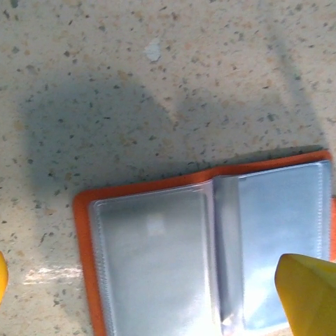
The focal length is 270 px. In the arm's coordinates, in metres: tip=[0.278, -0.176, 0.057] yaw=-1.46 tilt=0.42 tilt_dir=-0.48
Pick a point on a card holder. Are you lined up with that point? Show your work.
Card holder: at (192, 245)
Where the gripper would land: (119, 226)
Error right in the image ≈ 0.037 m
Error up in the image ≈ -0.011 m
Image right, in the arm's axes = (cos(yaw), sin(yaw)) = (cos(-1.46), sin(-1.46)) = (0.111, -0.994)
Image up, in the arm's axes = (-sin(yaw), cos(yaw)) = (0.994, 0.111)
Move = error right × image right + error up × image up = 0.037 × (0.111, -0.994) + (-0.011) × (0.994, 0.111) = (-0.007, -0.038) m
Goal = tip + move = (0.278, -0.176) + (-0.007, -0.038) = (0.271, -0.214) m
Distance to move = √((-0.007)² + (-0.038)²) = 0.039 m
Lined up (within 0.02 m)? 0.039 ≥ 0.02, so no
